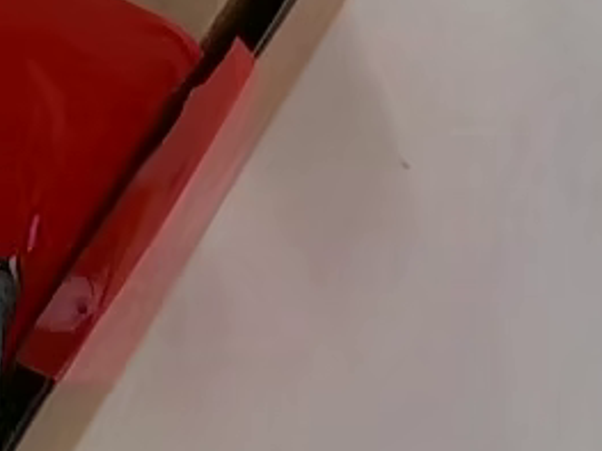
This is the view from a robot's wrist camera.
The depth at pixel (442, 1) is 18 centimeters.
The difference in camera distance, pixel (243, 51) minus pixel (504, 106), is -6 centimeters.
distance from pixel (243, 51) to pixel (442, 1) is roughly 8 centimeters
